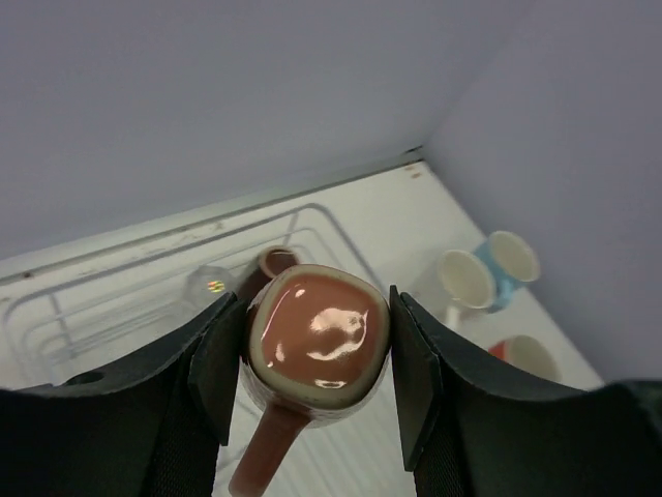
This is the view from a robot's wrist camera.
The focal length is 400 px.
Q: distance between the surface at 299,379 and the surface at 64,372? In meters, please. Around 0.353m, point to point.
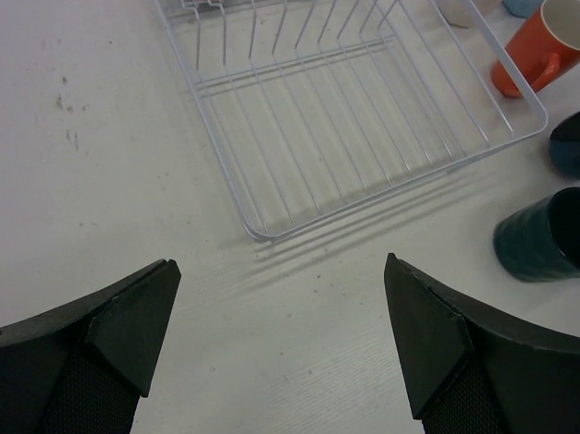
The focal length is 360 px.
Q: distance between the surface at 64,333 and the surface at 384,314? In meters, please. Around 0.336m, point to point.
